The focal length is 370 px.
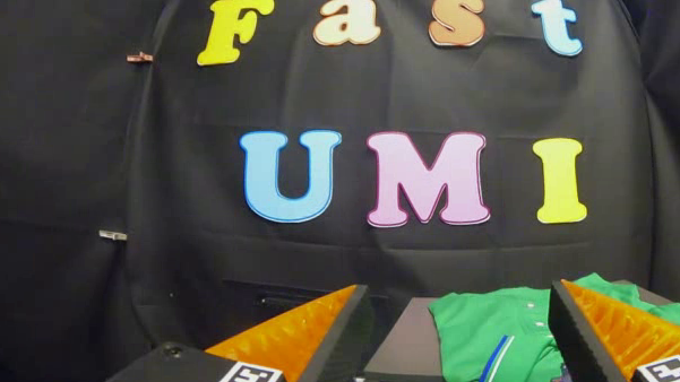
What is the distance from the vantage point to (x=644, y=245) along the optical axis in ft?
2.674

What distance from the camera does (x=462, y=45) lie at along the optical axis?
1.067m

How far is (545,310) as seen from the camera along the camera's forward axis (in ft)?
1.252

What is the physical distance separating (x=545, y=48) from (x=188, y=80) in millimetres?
1287

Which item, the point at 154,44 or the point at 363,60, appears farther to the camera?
the point at 154,44

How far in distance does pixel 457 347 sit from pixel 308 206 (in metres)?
0.779

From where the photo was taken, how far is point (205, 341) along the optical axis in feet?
3.639

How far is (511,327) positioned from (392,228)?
0.683 metres

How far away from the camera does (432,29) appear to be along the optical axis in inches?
43.16

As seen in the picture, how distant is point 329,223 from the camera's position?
42.26 inches

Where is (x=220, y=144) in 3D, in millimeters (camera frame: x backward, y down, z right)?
(-1181, -157, -405)

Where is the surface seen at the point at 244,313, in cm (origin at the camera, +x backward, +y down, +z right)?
(-71.4, 28.9, -21.2)

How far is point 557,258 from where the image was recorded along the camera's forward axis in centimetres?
91.7

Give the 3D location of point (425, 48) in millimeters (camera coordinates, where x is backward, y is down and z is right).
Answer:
(-1094, -531, 261)

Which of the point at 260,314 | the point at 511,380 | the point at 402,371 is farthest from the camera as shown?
the point at 260,314

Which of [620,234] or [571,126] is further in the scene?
[571,126]

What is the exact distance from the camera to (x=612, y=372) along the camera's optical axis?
7.3 centimetres

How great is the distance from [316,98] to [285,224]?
44.8 cm

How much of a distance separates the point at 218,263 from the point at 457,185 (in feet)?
2.594

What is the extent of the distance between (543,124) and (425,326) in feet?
2.761

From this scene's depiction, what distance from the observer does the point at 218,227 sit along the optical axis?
3.741 feet

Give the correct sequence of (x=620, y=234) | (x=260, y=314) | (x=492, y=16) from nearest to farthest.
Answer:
1. (x=260, y=314)
2. (x=620, y=234)
3. (x=492, y=16)

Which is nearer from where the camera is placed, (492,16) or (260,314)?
(260,314)
